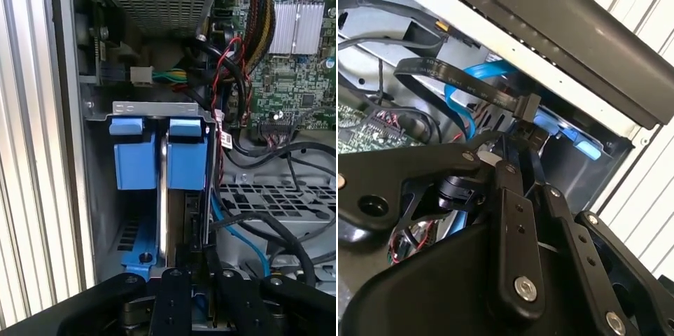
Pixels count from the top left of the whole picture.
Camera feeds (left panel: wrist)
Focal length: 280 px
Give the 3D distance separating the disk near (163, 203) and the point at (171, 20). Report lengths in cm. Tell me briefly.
The distance is about 12.2 centimeters.
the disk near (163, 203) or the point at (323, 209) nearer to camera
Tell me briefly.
Should be the disk near (163, 203).
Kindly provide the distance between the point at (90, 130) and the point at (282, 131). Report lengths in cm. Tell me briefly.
Looks like 20.6 centimeters.
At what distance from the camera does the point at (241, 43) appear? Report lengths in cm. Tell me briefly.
The depth is 17.7 centimeters.
